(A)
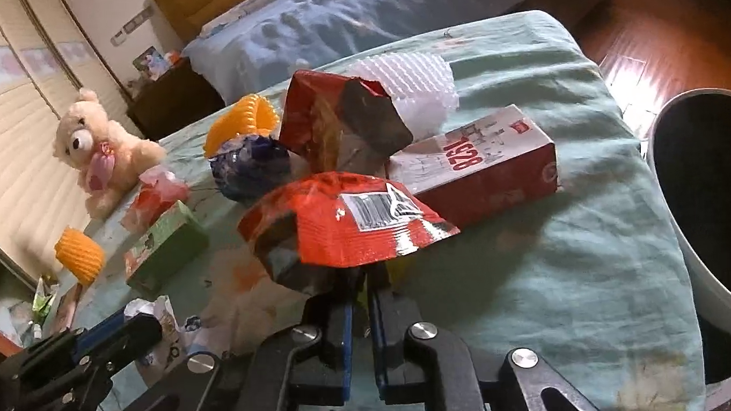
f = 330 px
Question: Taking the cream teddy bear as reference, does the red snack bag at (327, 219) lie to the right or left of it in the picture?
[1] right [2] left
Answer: 1

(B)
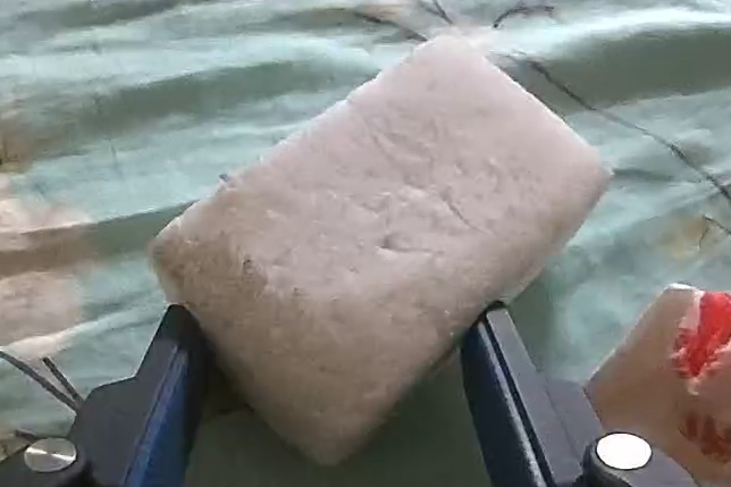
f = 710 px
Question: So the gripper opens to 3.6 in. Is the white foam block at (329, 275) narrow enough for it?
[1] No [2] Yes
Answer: 2

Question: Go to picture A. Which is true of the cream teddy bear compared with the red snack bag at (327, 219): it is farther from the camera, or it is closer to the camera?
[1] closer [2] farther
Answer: 2

